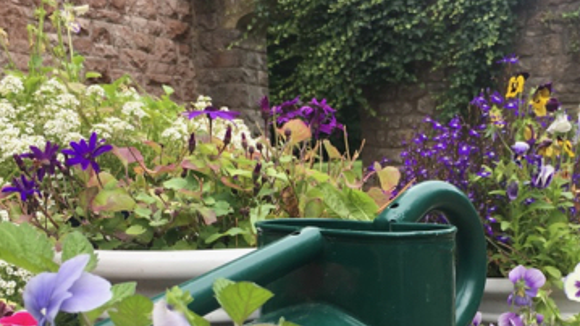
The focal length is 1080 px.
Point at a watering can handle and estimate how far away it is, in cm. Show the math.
Pixel: (464, 238)
Edges: (420, 183), (479, 305)
Apparent size = √((479 − 420)² + (305 − 183)²) = 136 px
Real size ≈ 10.3 cm
Depth = focal length × real size / apparent size = 1080 × 10.3 / 136 = 81.8 cm
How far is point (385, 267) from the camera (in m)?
0.717
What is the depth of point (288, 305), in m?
0.744
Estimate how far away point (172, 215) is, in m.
1.024
